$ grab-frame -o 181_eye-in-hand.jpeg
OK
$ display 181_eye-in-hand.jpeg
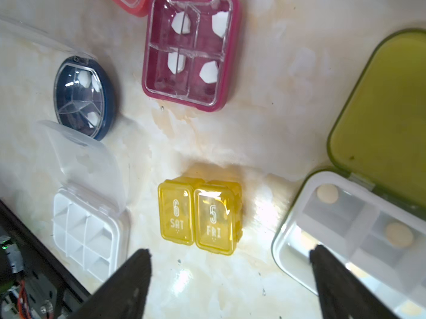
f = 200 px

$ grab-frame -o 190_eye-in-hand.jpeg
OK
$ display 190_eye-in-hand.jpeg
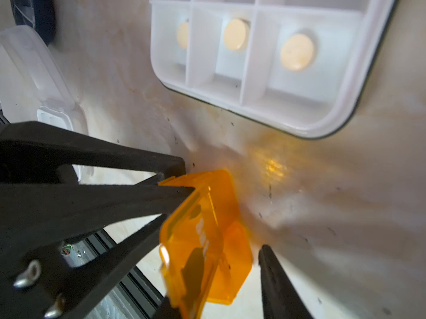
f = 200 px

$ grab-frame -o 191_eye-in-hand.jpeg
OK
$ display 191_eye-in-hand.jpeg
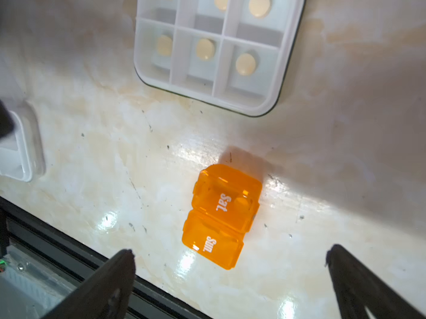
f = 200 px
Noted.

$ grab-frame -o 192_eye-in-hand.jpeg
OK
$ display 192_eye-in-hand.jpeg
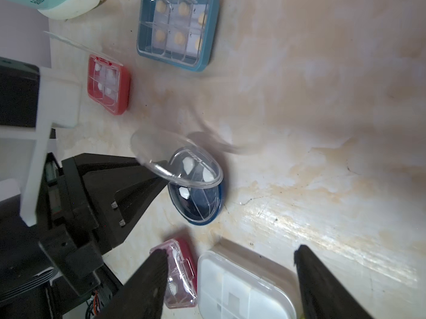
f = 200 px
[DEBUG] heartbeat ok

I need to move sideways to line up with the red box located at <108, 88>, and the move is 196 millimetres left.
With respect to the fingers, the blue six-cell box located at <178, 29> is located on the left.
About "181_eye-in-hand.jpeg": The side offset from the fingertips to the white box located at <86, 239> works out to 143 millimetres left.
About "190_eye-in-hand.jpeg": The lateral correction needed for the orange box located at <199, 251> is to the left.
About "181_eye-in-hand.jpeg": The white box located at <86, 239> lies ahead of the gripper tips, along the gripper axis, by 76 millimetres.
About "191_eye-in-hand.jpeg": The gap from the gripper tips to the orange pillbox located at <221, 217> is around 35 millimetres.
